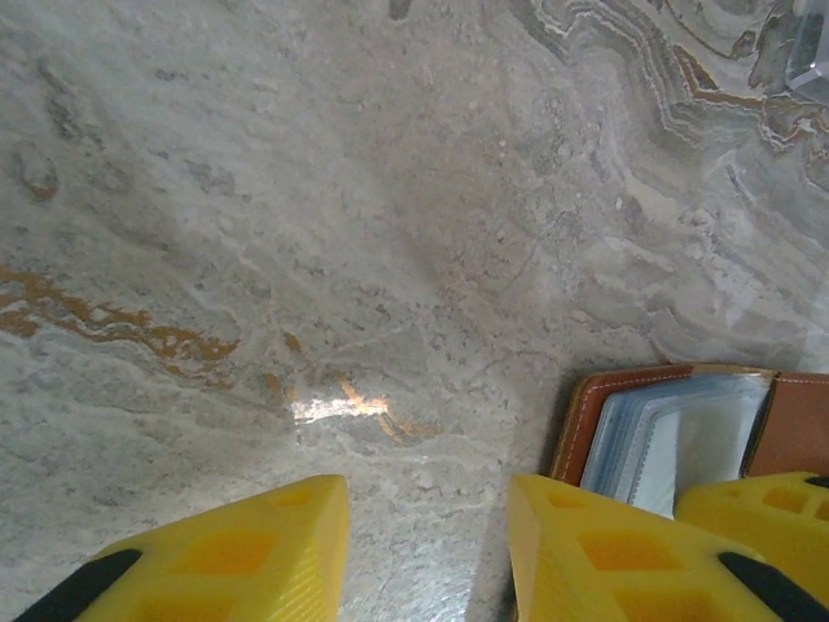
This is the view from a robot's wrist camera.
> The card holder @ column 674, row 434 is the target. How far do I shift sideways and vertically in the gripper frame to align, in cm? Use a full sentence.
In the end effector's frame, pointing the fingers straight at the card holder @ column 674, row 434 calls for a shift of 7.4 centimetres right and 2.7 centimetres down.
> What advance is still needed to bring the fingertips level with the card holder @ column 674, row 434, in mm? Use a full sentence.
Depth-wise, along the approach, the card holder @ column 674, row 434 lies in front of the fingers by 53 millimetres.
